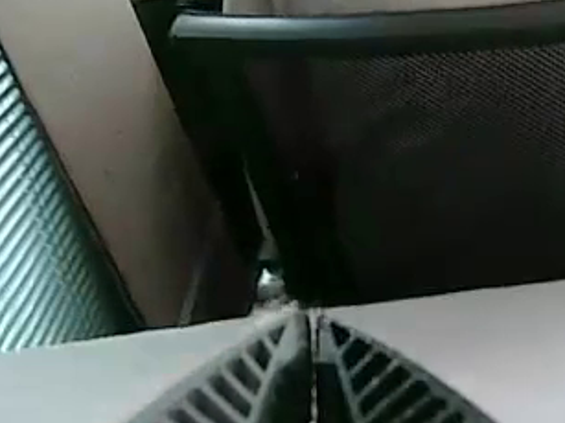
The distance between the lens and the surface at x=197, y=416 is 11 cm.
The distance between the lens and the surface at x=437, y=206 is 68 cm.
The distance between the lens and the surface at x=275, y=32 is 58 cm.
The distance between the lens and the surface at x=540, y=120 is 61 cm.
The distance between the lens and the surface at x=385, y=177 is 67 cm.
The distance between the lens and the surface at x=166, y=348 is 57 cm.
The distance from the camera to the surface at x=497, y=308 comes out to 51 cm.
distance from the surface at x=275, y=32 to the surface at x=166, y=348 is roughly 23 cm
